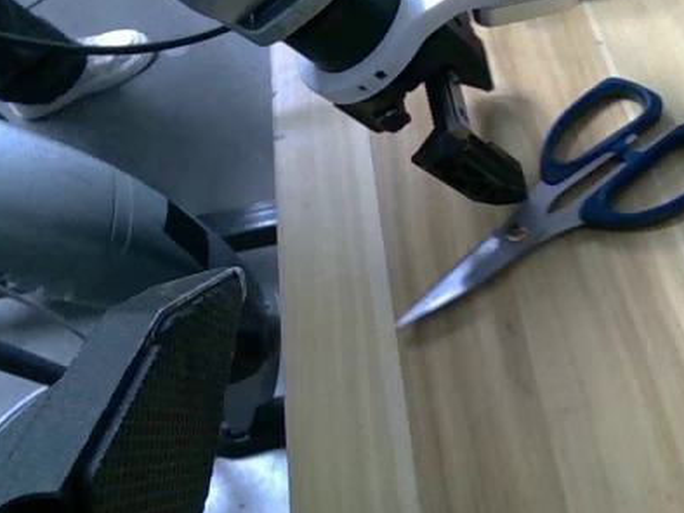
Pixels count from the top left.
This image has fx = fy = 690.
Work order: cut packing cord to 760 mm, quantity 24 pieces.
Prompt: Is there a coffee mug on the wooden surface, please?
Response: No, there isn't.

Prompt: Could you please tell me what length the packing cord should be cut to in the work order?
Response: 760 mm

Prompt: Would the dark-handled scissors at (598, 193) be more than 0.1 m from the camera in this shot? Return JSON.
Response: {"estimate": true}

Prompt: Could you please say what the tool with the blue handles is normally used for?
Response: It is normally used for cutting things such as paper or string.

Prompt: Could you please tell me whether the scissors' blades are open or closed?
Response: Closed

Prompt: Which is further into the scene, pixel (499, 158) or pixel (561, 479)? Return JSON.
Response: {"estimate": "pixel (499, 158)"}

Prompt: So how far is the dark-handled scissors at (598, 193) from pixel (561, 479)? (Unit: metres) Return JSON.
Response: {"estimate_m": 0.135}

